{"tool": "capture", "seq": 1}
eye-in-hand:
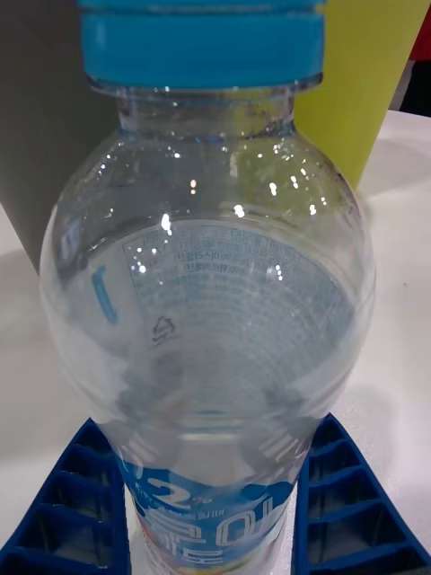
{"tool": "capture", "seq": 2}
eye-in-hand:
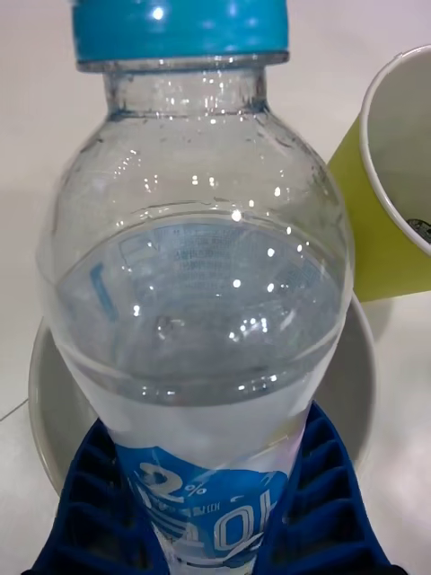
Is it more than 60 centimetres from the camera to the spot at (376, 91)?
Nope

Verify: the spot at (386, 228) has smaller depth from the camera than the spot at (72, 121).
Yep

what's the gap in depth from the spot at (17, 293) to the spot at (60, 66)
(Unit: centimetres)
8.0 centimetres

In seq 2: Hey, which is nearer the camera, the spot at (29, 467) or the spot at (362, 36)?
The spot at (29, 467)

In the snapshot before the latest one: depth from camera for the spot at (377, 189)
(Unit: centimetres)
47.0 centimetres

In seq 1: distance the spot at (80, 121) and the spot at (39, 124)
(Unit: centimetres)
2.2 centimetres

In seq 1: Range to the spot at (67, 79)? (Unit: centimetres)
15.5 centimetres

